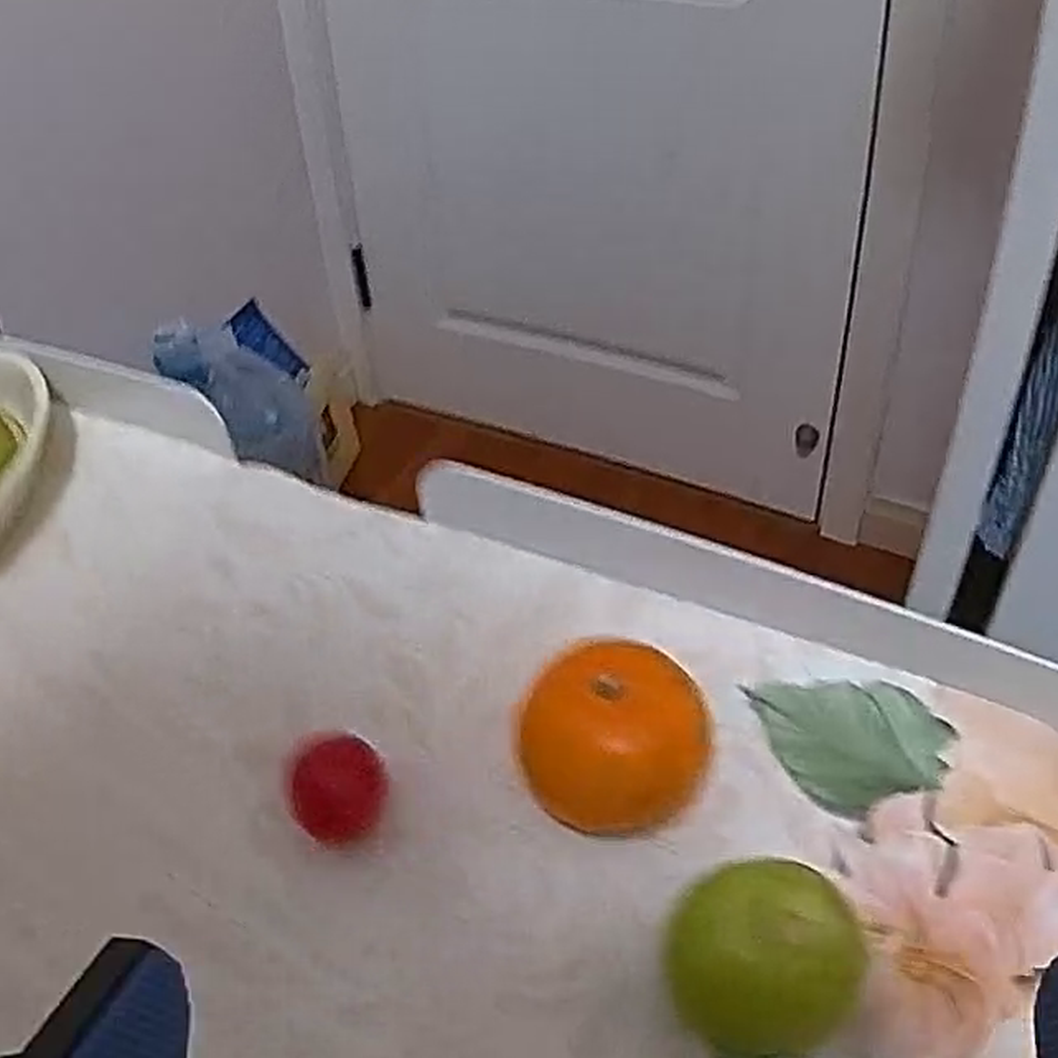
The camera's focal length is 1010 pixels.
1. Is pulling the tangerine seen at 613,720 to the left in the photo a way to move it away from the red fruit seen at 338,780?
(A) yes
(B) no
(B)
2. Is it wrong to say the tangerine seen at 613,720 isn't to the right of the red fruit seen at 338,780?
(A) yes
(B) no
(A)
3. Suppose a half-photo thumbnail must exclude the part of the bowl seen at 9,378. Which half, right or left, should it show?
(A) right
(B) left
(A)
